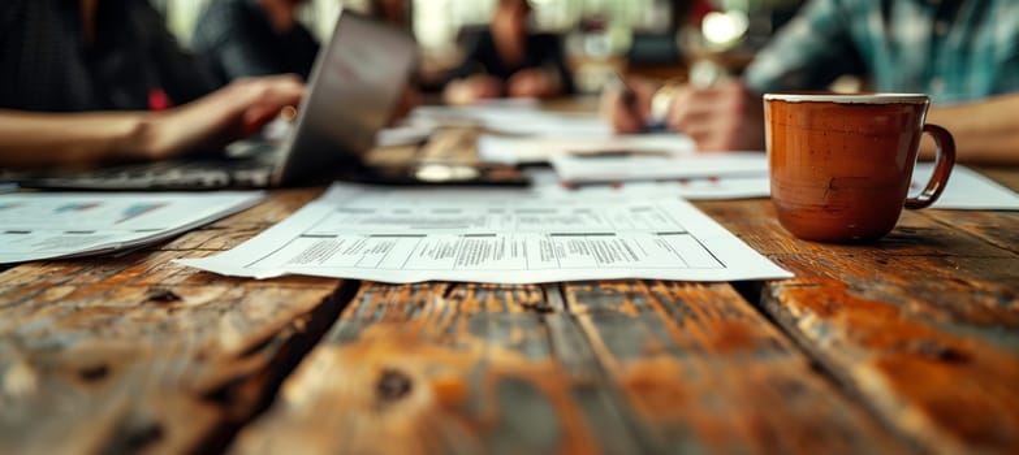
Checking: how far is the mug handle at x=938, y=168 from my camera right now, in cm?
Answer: ~44.2 cm
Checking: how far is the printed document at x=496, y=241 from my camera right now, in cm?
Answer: ~43.2 cm
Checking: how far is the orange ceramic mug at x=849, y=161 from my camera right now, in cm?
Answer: ~40.7 cm
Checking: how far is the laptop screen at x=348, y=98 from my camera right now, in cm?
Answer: ~66.9 cm
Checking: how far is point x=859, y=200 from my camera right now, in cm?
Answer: ~41.2 cm
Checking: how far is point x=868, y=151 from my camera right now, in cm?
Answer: ~40.3 cm
